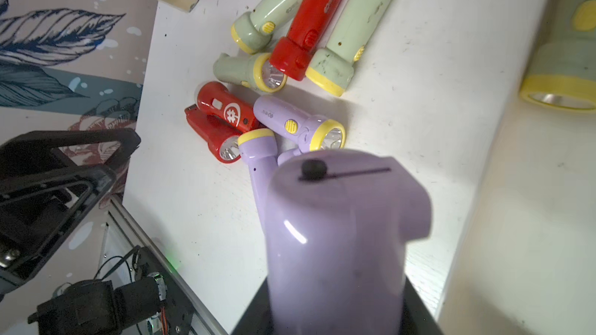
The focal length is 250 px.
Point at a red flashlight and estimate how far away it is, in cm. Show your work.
Location: (290, 60)
Edges: (297, 13), (326, 27)
Span in the image = sqrt((326 - 297)^2 + (27 - 13)^2) = 32 px
Physical span: about 3.4 cm
Depth = focal length * physical span / span in the image = 250 * 3.4 / 32 = 26.6 cm
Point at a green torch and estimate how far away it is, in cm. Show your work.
Location: (329, 72)
Edges: (338, 19), (370, 36)
Span in the image = sqrt((370 - 338)^2 + (36 - 19)^2) = 36 px
Physical span: about 3.6 cm
Depth = focal length * physical span / span in the image = 250 * 3.6 / 36 = 25.0 cm
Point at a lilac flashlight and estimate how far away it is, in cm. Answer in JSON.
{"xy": [317, 132], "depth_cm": 24.7}
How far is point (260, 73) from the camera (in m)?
0.300
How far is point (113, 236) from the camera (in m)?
0.611
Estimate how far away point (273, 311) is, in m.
0.071
